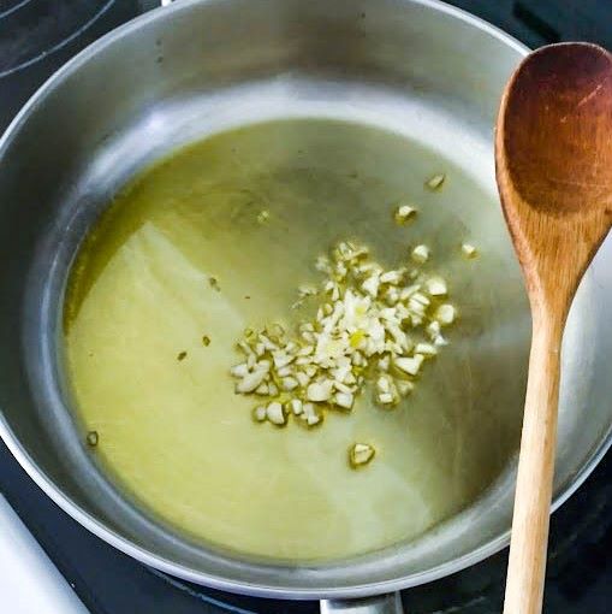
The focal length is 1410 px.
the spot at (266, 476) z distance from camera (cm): 56.4
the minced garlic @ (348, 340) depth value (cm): 58.5
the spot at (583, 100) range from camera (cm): 56.2
